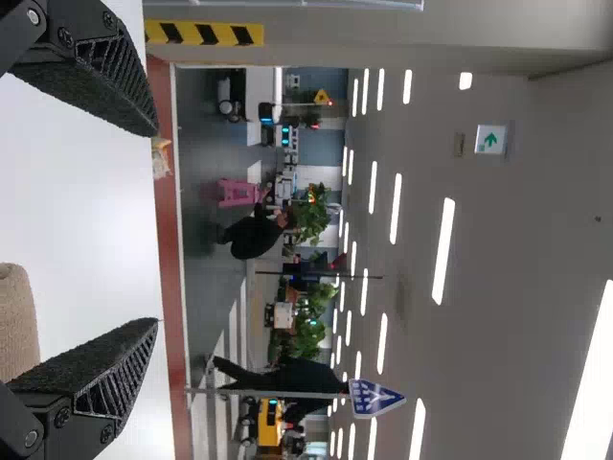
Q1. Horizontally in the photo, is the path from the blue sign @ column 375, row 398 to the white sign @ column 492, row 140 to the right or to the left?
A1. right

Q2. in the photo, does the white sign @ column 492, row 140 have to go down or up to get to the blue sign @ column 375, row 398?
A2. down

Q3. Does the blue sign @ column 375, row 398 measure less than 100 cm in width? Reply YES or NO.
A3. YES

